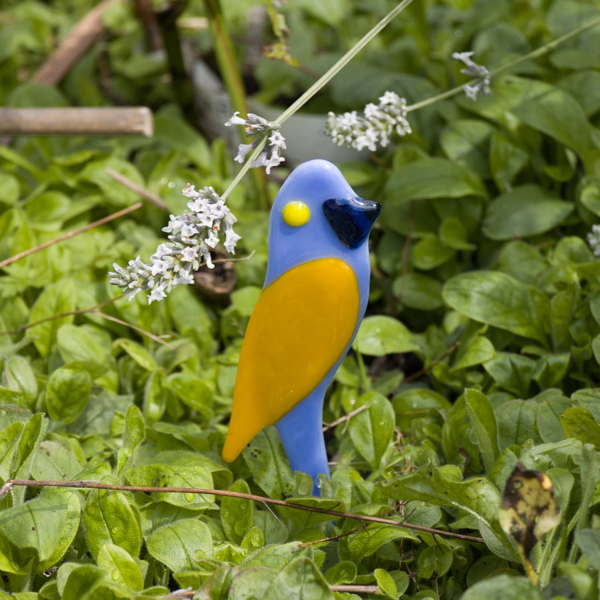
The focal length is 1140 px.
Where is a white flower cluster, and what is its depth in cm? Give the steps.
Position in the image: (181, 247)
Endpoints: (127, 295), (226, 207)
Span in the image = sqrt((226 - 127)^2 + (295 - 207)^2) = 132 px
True span ≈ 4.3 cm
Depth = focal length * true span / span in the image = 1140 * 4.3 / 132 = 37.1 cm
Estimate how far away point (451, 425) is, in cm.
45.9
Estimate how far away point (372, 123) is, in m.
0.46
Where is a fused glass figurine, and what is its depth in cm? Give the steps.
Position in the image: (303, 315)
Endpoints: (292, 467), (332, 165)
Span in the image = sqrt((332 - 292)^2 + (467 - 165)^2) = 305 px
True span ≈ 10.7 cm
Depth = focal length * true span / span in the image = 1140 * 10.7 / 305 = 40.0 cm
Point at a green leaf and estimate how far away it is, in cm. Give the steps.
Position in the image: (457, 498)
Endpoints: (396, 478), (513, 551)
Span in the image = sqrt((513 - 396)^2 + (551 - 478)^2) = 138 px
True span ≈ 4.8 cm
Depth = focal length * true span / span in the image = 1140 * 4.8 / 138 = 39.7 cm
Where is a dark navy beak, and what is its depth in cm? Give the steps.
Position in the image: (351, 218)
Endpoints: (323, 211), (374, 222)
Span in the image = sqrt((374 - 323)^2 + (222 - 211)^2) = 52 px
True span ≈ 1.8 cm
Depth = focal length * true span / span in the image = 1140 * 1.8 / 52 = 39.5 cm
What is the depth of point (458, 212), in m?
0.59
